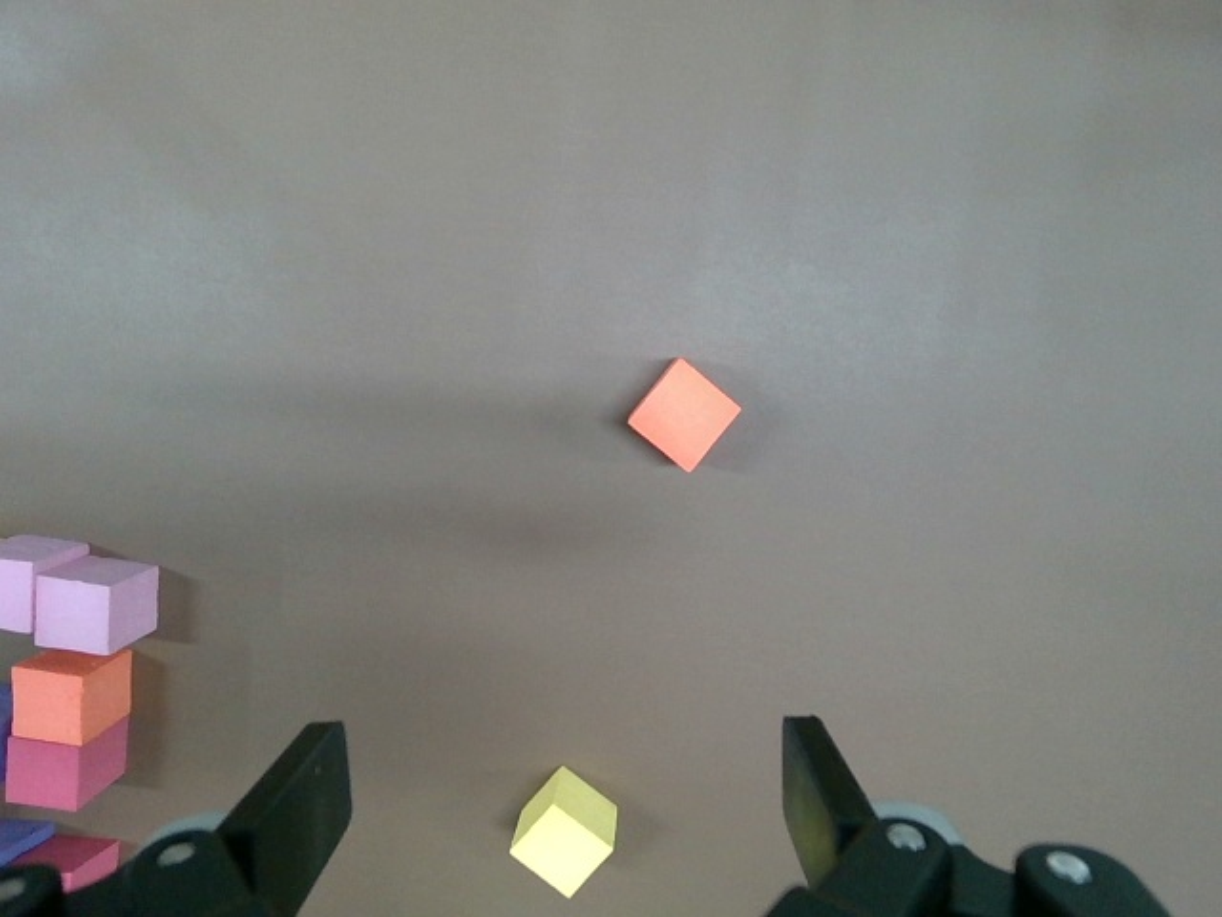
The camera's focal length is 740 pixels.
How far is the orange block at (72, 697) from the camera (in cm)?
59.5
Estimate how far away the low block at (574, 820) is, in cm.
58.6
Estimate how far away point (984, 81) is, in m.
0.552
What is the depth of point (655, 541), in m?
0.617
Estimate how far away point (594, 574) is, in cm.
62.4
